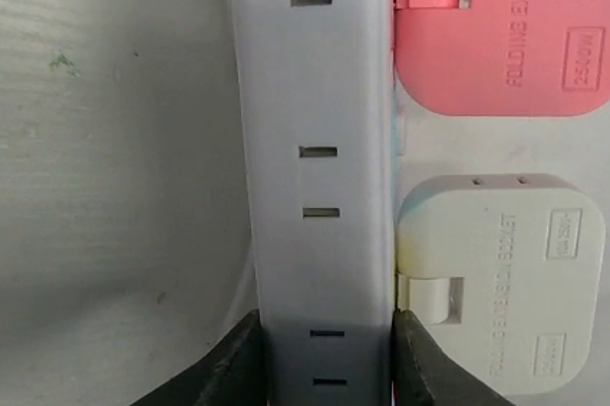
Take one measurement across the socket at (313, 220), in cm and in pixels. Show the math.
Physical span: about 3.0 cm
Endpoints: (251, 221), (391, 219)
Span in pixels = sqrt((391 - 251)^2 + (221 - 219)^2) = 140 px
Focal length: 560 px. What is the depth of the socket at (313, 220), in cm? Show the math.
Depth = focal length * physical span / span in pixels = 560 * 3.0 / 140 = 12.0 cm
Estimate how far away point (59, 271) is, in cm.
14.7
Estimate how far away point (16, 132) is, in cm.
13.3
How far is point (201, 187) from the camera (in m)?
0.168
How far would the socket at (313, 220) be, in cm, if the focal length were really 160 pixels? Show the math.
Depth = focal length * physical span / span in pixels = 160 * 3.0 / 140 = 3.4 cm
